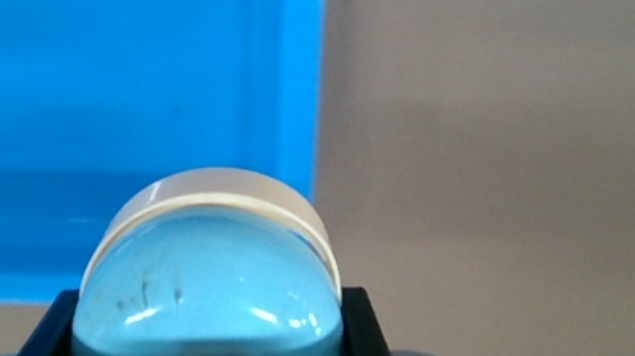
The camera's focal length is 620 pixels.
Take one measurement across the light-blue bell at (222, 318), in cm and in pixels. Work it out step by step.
True span ≈ 5.5 cm
Endpoints: (73, 318), (341, 318)
Apparent span = 341 − 73 = 268 px
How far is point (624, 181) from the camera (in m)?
0.282
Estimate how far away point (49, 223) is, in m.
0.274
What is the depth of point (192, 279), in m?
0.117
